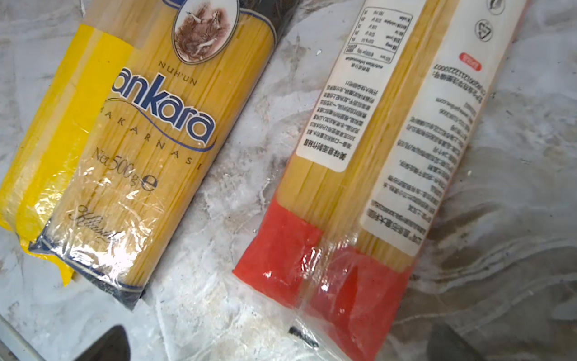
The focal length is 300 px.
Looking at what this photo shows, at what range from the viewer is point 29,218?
0.21 metres

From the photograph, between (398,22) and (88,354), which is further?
(398,22)

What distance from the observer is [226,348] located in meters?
0.19

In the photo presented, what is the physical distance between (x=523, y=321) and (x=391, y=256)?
7.5cm

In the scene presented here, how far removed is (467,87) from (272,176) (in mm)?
118

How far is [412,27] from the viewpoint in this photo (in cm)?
16.6

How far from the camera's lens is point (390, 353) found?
169 millimetres

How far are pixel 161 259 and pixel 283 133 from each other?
0.377 feet

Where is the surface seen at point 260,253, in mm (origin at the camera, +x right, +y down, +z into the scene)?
(-16, 37, 169)

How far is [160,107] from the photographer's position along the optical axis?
188mm

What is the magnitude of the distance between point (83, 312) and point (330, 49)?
24.2 cm

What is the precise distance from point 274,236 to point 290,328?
0.154ft

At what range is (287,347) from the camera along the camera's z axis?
18.1 centimetres

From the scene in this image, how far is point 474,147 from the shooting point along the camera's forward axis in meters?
0.17

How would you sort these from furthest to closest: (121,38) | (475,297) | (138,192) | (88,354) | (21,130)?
(21,130) → (121,38) → (138,192) → (475,297) → (88,354)

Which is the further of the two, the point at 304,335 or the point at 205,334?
the point at 205,334

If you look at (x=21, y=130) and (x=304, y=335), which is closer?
(x=304, y=335)

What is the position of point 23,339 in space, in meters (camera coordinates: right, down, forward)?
(-0.194, 0.108, 0.220)

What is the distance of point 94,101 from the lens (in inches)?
8.06

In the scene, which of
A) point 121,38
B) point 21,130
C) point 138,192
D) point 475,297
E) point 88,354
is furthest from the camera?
point 21,130

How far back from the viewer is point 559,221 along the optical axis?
0.530 ft

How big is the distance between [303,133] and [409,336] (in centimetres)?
11.8

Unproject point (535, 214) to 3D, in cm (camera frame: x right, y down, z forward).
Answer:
(12.9, 1.6, 16.4)
